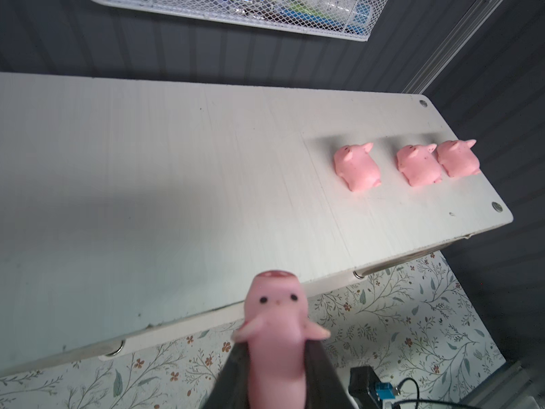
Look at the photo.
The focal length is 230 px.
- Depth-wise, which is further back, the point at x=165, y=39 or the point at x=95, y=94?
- The point at x=165, y=39
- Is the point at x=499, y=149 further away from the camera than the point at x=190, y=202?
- Yes
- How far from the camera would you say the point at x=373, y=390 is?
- Around 253 millimeters
